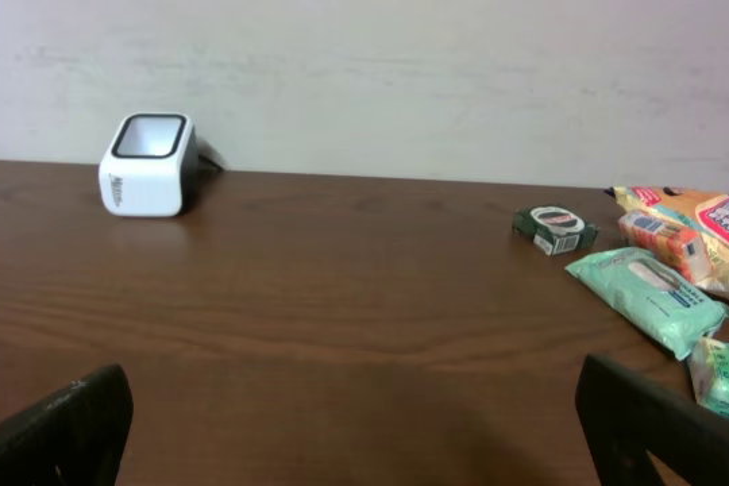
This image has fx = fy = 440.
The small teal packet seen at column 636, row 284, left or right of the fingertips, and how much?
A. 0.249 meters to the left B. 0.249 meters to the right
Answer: B. 0.249 meters to the right
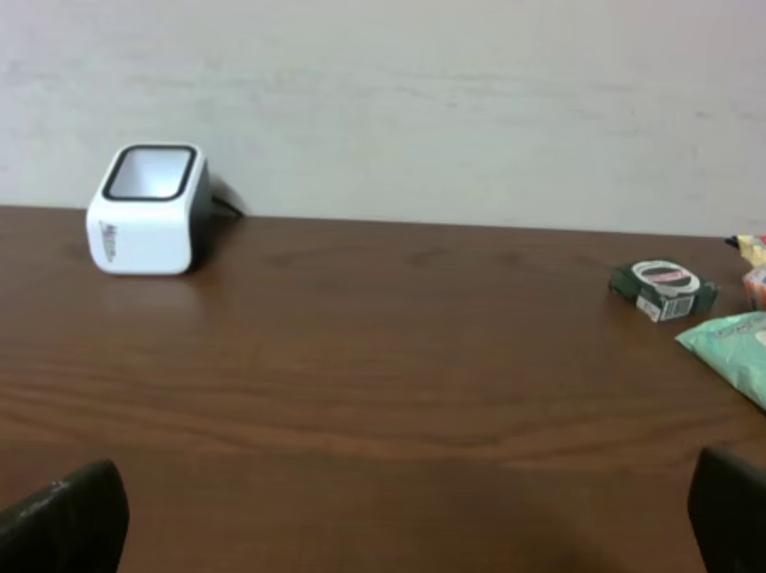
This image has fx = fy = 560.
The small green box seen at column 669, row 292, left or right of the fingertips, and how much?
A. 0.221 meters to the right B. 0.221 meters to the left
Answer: A. 0.221 meters to the right
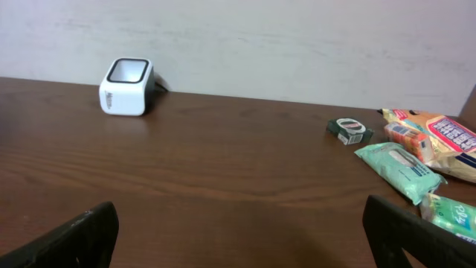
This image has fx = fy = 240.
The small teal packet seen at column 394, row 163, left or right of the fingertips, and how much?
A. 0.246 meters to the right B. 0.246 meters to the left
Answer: A. 0.246 meters to the right
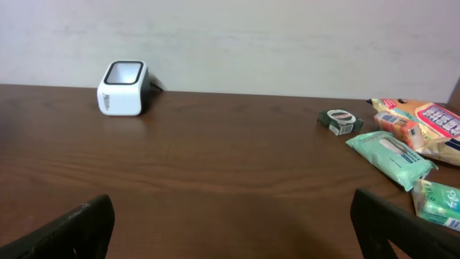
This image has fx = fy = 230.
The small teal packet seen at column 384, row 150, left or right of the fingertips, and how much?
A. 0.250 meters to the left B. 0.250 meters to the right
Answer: B. 0.250 meters to the right
